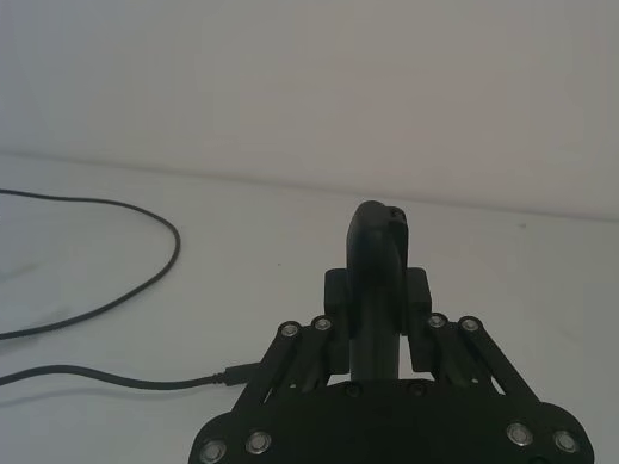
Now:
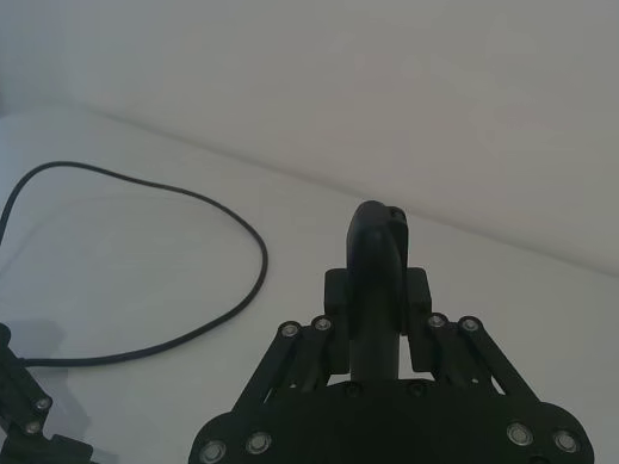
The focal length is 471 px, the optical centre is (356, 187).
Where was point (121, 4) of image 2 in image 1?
[4, 41]
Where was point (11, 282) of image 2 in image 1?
out of view
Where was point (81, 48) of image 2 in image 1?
out of view
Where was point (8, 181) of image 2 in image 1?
out of view
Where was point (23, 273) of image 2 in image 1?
out of view
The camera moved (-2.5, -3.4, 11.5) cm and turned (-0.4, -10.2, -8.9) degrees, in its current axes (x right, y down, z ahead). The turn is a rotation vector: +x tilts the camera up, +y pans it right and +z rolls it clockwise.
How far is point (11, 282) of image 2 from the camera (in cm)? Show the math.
Same point in image 1: out of view, so can't triangulate
Depth by eye ~ 37.0 cm
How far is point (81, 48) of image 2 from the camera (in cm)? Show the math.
Same point in image 1: out of view, so can't triangulate
Depth by eye ~ 66.8 cm
